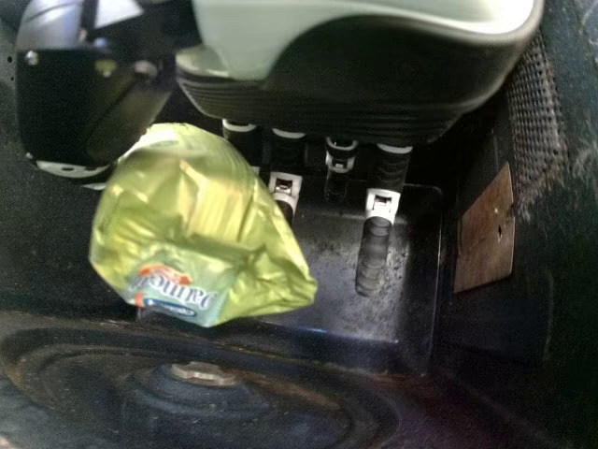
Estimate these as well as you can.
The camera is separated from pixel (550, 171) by eleven centimetres.
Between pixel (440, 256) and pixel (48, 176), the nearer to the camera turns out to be pixel (48, 176).
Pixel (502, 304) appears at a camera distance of fourteen centimetres.
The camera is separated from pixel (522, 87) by fourteen centimetres.
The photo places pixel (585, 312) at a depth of seven centimetres.
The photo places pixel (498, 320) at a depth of fourteen centimetres.
